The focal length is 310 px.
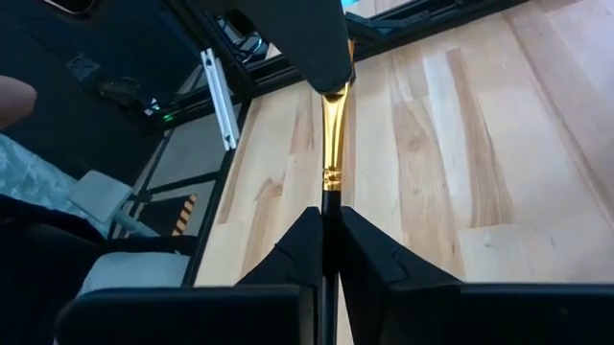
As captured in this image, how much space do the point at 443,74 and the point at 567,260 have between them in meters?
0.229

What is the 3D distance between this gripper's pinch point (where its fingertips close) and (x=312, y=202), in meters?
0.229

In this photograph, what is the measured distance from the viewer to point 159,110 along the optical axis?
0.620m

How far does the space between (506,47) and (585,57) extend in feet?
0.236

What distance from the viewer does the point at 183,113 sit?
0.591 meters

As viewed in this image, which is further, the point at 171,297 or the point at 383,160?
the point at 383,160

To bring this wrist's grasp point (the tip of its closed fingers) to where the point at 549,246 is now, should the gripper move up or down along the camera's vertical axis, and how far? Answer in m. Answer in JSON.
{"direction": "down", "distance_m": 0.035}

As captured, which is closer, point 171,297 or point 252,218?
point 171,297

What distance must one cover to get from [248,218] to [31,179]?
1.894 m

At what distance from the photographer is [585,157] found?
0.778 ft

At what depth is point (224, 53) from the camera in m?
0.467

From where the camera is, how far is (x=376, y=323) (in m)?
0.066

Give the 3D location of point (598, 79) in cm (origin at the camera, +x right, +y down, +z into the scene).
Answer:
(25.6, -7.9, 27.0)

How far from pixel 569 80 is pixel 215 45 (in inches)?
16.71

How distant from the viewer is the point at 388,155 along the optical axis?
0.327 meters

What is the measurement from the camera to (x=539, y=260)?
0.213 m

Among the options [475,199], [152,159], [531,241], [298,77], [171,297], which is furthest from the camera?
[152,159]

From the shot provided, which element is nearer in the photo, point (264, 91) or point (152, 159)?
point (264, 91)

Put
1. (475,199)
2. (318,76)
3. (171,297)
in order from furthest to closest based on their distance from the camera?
(475,199)
(318,76)
(171,297)

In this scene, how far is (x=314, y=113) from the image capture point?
42.7 cm

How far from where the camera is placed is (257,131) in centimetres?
46.4

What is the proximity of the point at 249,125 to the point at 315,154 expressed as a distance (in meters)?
0.152

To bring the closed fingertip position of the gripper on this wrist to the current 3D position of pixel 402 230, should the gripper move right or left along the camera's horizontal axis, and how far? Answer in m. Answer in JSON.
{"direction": "right", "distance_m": 0.074}

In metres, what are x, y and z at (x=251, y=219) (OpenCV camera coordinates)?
(-0.062, 0.059, 0.363)

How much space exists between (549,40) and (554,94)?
7.8 centimetres

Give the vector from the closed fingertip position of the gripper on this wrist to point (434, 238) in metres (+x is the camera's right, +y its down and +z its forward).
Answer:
(0.095, 0.038, 0.146)

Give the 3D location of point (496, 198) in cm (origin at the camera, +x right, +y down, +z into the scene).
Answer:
(15.4, 2.4, 25.0)
